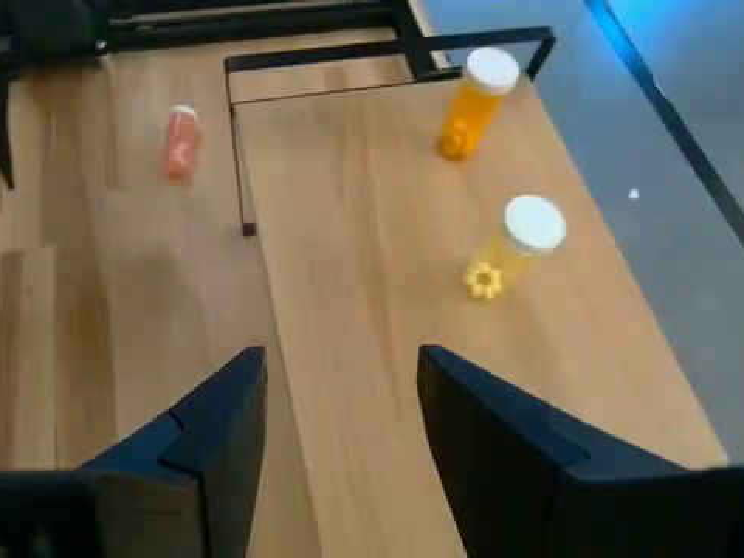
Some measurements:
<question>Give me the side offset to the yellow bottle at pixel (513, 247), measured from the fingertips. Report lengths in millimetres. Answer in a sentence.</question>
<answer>The left/right displacement of the yellow bottle at pixel (513, 247) relative to the tool tip is 78 mm to the right.</answer>
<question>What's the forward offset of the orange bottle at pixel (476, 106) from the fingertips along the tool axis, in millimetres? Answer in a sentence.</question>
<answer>Along where the gripper points, the separation between its tips and the orange bottle at pixel (476, 106) is 184 mm.</answer>
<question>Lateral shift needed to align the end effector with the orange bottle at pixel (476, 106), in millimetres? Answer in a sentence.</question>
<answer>To line the gripper up with the orange bottle at pixel (476, 106), it needs to move 80 mm to the right.</answer>
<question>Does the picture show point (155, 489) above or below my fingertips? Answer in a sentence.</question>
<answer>In the picture, point (155, 489) is below the fingertips.</answer>
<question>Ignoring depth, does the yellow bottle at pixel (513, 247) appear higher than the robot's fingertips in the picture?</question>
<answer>Yes.</answer>
